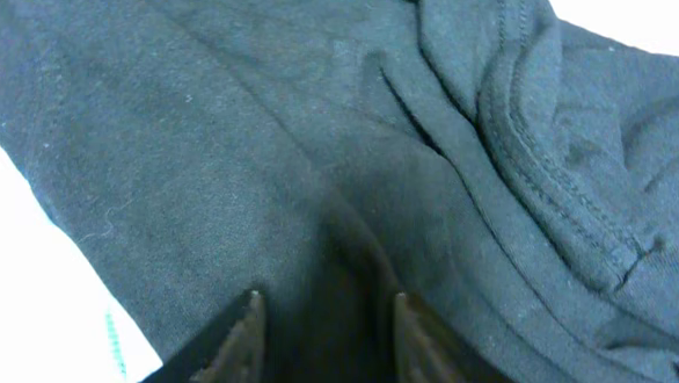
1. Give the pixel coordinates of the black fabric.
(307, 116)
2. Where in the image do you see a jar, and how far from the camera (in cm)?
can't see any jar
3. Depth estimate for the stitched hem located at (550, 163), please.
10.1 centimeters
